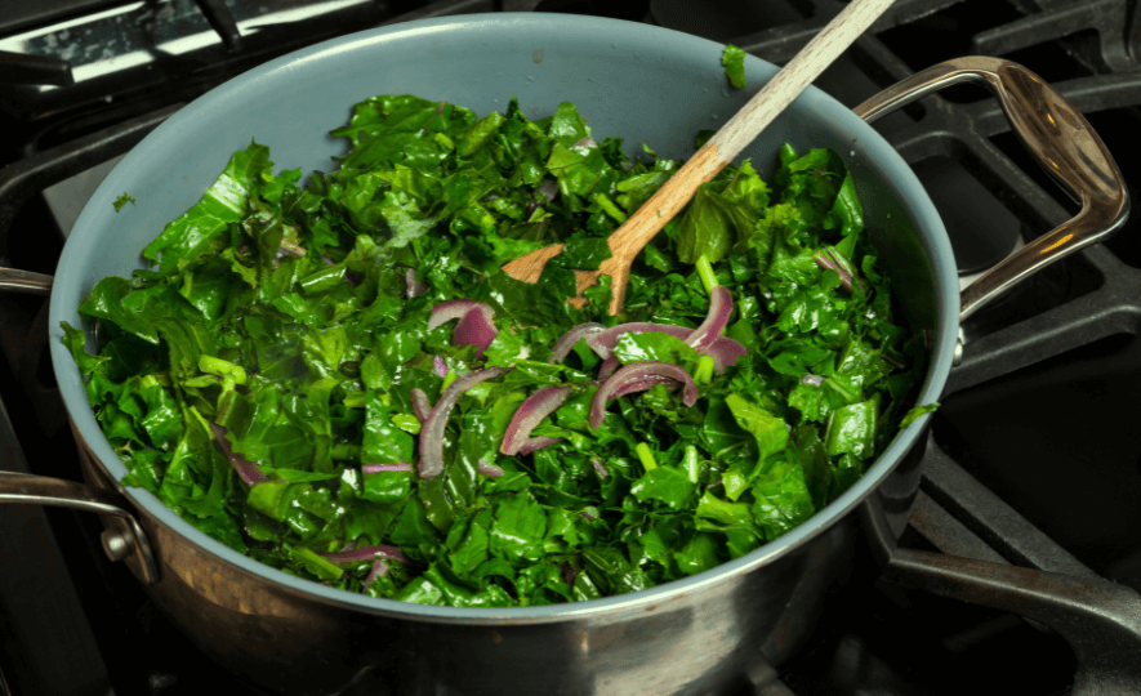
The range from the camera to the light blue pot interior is 48.6 cm.
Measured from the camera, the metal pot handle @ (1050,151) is 41.5 cm away.
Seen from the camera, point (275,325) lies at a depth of 44.6 cm.
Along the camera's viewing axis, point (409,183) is 48.2 cm out.
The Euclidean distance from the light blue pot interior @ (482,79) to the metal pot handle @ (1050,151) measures 19.5 cm.
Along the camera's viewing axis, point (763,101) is 44.1 cm out.
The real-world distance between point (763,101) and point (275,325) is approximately 17.6 cm.
